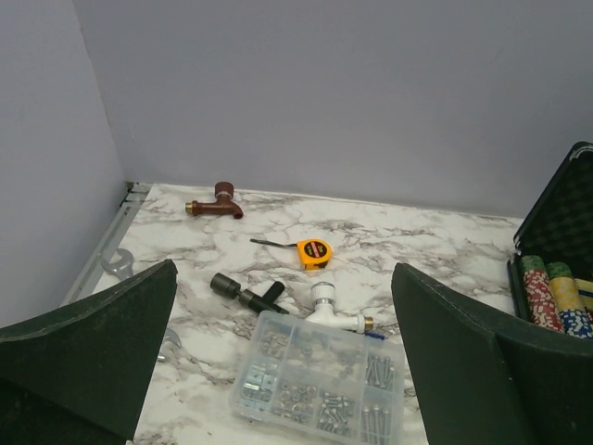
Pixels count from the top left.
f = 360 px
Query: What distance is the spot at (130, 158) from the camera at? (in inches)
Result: 28.9 in
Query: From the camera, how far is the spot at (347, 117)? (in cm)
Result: 65.2 cm
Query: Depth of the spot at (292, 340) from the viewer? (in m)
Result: 0.474 m
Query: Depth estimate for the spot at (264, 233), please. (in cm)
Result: 67.9 cm
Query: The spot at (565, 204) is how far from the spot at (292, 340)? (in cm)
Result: 49.3 cm
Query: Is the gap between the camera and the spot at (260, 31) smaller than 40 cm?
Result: no
